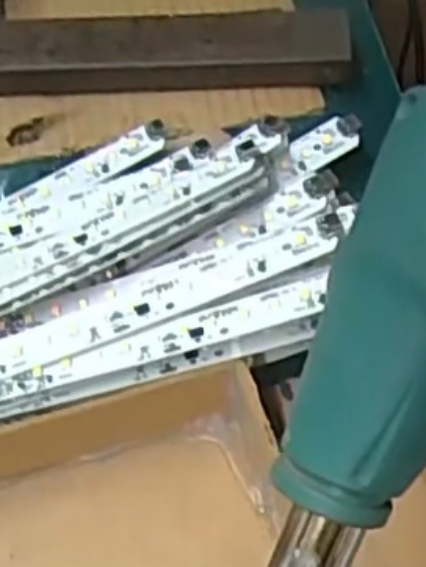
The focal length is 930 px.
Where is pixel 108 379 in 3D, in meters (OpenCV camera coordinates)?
(-0.034, 0.031, 0.298)

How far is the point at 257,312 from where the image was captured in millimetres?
297

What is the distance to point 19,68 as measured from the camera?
0.410 metres

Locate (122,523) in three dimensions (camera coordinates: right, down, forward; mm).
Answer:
(-30, 81, 305)

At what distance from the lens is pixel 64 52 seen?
0.409 meters

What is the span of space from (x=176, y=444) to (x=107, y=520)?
1.40 inches

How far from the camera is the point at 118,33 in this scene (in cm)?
41.3

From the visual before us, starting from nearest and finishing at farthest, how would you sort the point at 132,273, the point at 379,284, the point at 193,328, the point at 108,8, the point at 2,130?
1. the point at 379,284
2. the point at 193,328
3. the point at 132,273
4. the point at 2,130
5. the point at 108,8

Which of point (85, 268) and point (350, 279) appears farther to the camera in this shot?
point (85, 268)

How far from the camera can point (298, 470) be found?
0.188m

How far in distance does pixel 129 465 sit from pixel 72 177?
12.3 centimetres

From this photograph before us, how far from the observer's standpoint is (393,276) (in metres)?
0.178

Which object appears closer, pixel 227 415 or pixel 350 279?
pixel 350 279

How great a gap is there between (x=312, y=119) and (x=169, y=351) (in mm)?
144

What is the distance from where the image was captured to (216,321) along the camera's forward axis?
298 millimetres

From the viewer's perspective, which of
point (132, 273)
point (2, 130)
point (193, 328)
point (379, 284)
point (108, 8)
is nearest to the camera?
point (379, 284)

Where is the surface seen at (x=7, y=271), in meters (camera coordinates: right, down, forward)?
(-0.074, -0.004, 0.339)

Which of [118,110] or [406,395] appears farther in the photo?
[118,110]

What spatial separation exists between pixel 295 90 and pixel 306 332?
0.148 m

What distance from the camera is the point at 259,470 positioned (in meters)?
0.309

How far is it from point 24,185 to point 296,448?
0.236 m

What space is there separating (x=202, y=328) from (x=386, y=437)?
124 mm

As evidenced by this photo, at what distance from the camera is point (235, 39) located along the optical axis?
0.412 metres
